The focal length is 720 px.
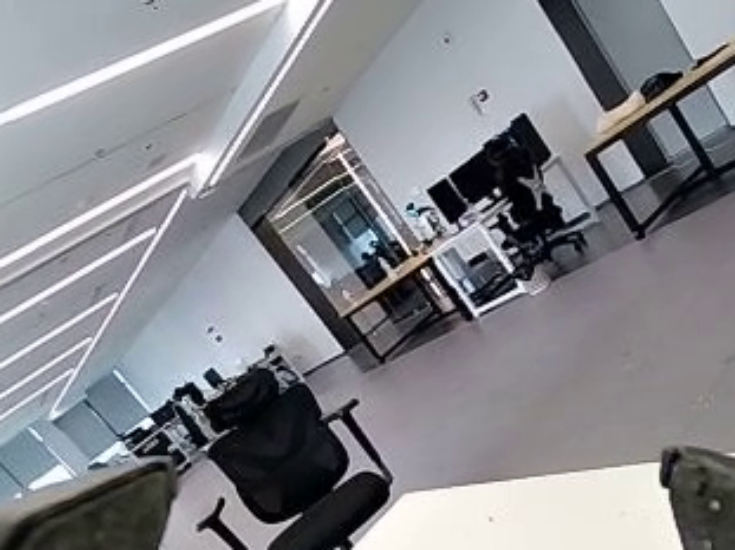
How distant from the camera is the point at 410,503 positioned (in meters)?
0.886

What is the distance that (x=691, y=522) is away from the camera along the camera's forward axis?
3.33 inches

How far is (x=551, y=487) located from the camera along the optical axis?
25.81 inches

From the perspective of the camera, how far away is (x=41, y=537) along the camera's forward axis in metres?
0.068

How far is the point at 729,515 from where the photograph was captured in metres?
0.076
